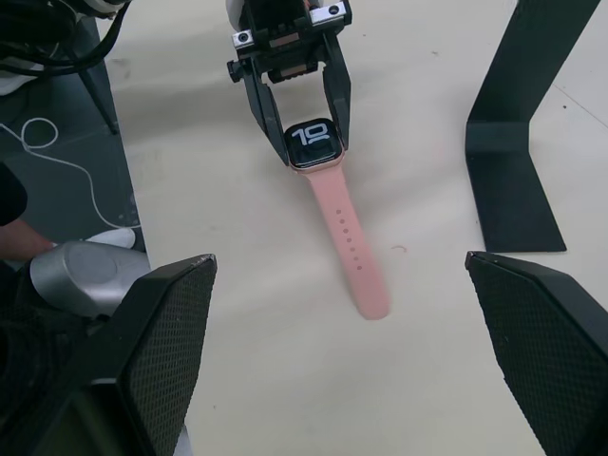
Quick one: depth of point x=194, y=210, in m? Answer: It's roughly 0.298 meters from the lens.
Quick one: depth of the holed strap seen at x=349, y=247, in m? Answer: It's roughly 0.260 meters from the lens.
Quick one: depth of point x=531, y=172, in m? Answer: It's roughly 0.292 meters from the lens.
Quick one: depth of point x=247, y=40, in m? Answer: It's roughly 0.231 meters from the lens.
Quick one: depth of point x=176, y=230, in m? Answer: It's roughly 0.290 meters from the lens.
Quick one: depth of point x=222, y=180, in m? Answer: It's roughly 0.311 meters from the lens.
